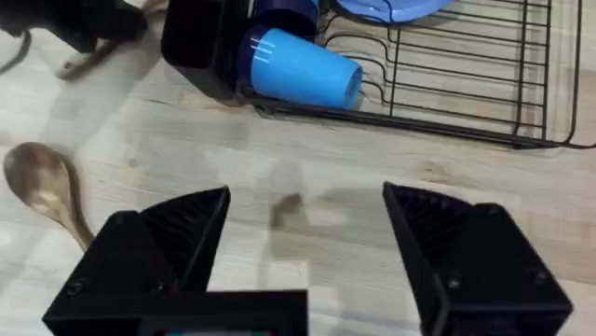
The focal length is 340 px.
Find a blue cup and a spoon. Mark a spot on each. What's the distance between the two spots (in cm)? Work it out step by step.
Blue cup: pixel (294, 73), depth ≈ 34.7 cm
Spoon: pixel (40, 180), depth ≈ 42.2 cm
Gap in the image plane ≈ 33.6 cm
Depth gap = 42.2 − 34.7 = 7.5 cm
Distance = √(gap in the image plane² + depth gap²) = √(33.6² + 7.5²) = 34.4 cm
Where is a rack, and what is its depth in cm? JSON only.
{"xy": [460, 82], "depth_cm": 44.8}
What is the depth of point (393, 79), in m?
0.444
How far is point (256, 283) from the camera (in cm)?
41.5
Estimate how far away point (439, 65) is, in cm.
45.2
